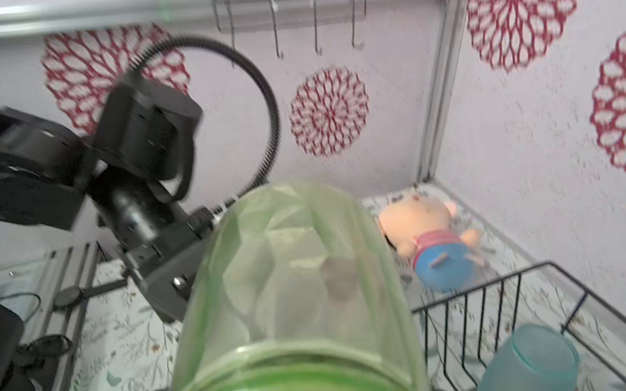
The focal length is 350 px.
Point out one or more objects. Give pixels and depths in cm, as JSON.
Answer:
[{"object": "light-blue cup", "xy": [526, 384], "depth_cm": 31.3}]

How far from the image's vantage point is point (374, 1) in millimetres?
631

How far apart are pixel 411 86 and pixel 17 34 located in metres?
0.666

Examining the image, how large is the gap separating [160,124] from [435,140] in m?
0.676

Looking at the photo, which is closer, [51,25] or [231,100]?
[51,25]

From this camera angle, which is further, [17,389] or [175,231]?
[17,389]

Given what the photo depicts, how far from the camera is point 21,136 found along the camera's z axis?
24.6 centimetres

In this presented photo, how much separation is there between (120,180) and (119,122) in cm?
4.4

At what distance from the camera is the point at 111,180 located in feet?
0.876

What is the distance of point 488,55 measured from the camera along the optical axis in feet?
2.107

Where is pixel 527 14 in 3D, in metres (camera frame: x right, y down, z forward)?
(0.331, -0.261, 0.561)

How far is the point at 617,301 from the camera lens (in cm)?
50.1

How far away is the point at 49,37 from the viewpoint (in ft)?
1.611

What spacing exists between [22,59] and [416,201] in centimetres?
62.0

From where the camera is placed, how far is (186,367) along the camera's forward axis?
0.071 metres

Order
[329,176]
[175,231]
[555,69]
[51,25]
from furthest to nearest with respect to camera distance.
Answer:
1. [329,176]
2. [555,69]
3. [51,25]
4. [175,231]

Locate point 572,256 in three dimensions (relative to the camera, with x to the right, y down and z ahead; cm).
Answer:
(40.7, 9.2, 55.3)

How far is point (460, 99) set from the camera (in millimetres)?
724
